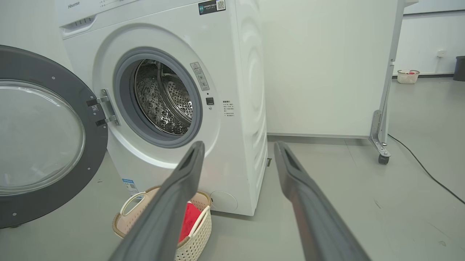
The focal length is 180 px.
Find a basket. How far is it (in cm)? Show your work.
Location: (407, 79)
Edges: (397, 76), (417, 76)
Size in the image = 417 - 397 = 20 px
True size: about 26.1 cm
Depth = focal length * true size / size in the image = 180 * 26.1 / 20 = 234.9 cm
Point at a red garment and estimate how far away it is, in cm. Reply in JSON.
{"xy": [193, 212], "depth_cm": 60.8}
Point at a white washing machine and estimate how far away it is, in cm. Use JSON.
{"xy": [165, 54], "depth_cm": 52.0}
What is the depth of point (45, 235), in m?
0.78
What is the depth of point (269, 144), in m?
1.27
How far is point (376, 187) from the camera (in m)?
0.79
